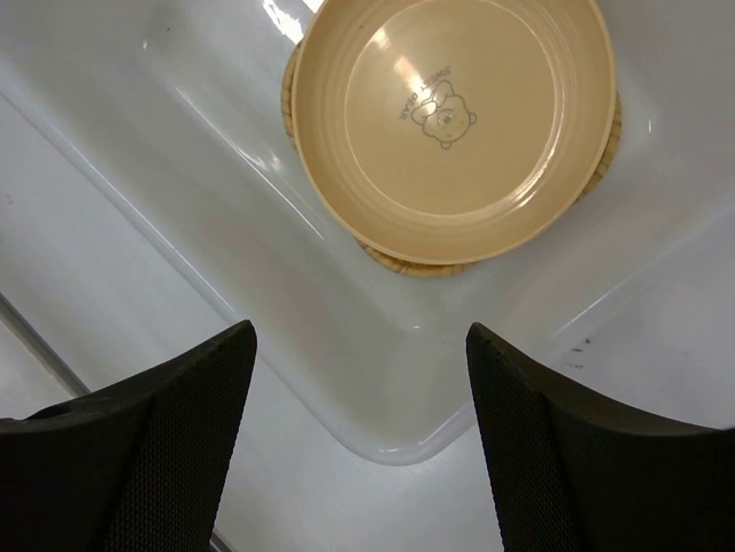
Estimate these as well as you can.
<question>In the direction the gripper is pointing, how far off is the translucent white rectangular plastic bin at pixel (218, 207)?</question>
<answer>15.0 centimeters</answer>
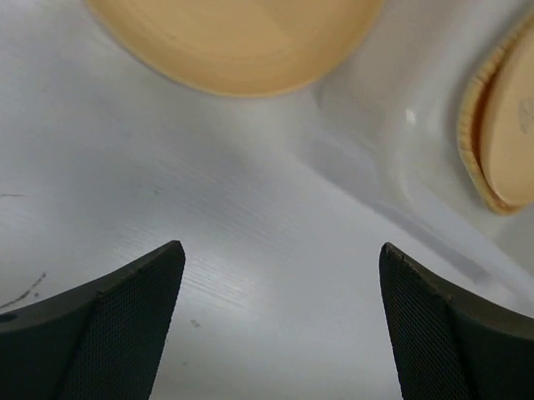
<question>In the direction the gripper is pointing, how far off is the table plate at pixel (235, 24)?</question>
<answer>15.4 centimeters</answer>
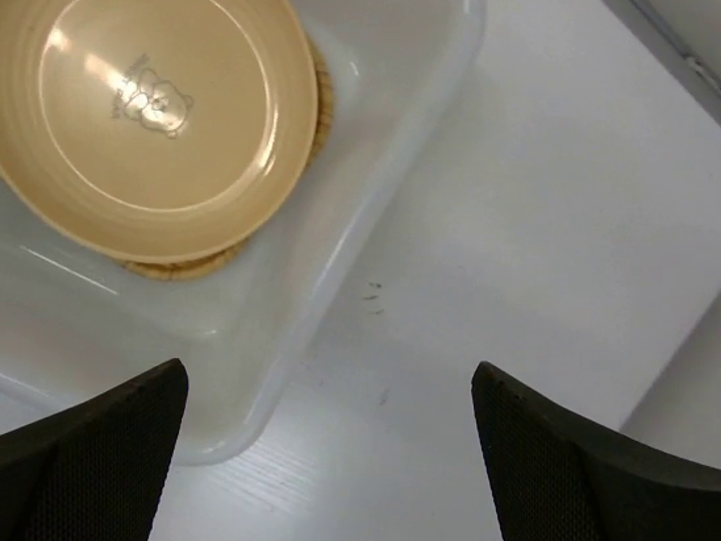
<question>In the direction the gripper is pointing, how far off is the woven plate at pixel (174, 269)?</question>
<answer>16.3 centimeters</answer>
